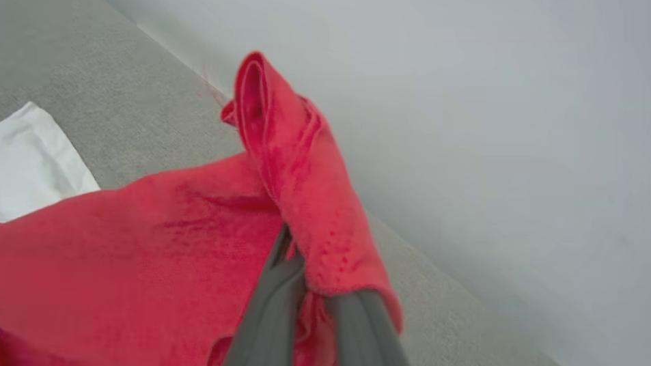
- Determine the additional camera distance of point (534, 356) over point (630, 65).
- About 7.5 cm.
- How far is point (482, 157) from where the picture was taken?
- About 38.8 cm.
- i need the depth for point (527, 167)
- About 37.0 cm.
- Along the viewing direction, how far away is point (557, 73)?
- About 30.4 cm.
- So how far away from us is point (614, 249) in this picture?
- About 37.4 cm.
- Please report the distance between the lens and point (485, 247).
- About 46.7 cm.
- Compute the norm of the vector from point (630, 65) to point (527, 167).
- About 12.7 cm.
